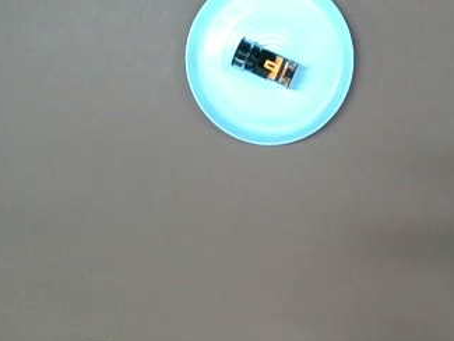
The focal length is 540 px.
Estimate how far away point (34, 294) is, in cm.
67.2
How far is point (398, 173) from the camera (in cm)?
62.2
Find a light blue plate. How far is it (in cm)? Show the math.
Pixel: (274, 10)
Edge pixels: (186, 59), (352, 59)
Apparent size = 352 - 186 = 166 px
Physical size: about 18.3 cm
Depth = focal length * physical size / apparent size = 540 * 18.3 / 166 = 59.5 cm
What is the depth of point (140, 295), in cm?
66.5
